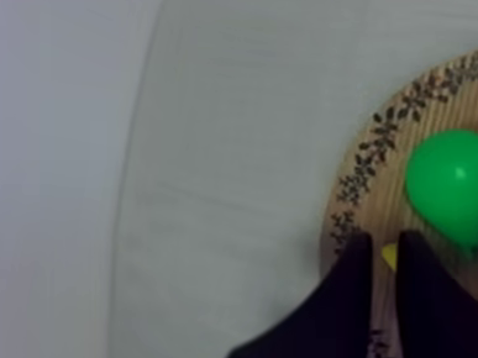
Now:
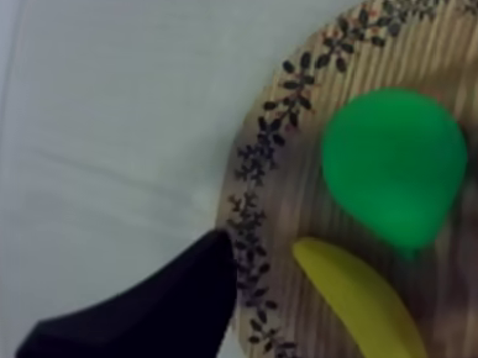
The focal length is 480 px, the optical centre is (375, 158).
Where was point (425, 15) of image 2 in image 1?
[476, 78]
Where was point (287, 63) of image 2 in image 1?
[376, 115]
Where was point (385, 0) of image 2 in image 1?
[447, 68]
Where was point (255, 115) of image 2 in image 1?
[352, 153]
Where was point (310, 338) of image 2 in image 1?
[392, 325]
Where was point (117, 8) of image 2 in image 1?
[237, 73]
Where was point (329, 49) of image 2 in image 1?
[407, 105]
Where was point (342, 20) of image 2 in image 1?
[416, 83]
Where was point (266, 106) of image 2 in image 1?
[361, 147]
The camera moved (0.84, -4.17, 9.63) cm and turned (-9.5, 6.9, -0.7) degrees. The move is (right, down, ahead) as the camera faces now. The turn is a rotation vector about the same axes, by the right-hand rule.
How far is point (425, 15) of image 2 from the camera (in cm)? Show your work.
In image 1: (476, 78)
Lens distortion: too large to triangulate
Depth by eye: about 26.3 cm
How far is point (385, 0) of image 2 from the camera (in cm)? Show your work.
In image 1: (447, 68)
Lens distortion: too large to triangulate
Depth by eye: about 26.4 cm
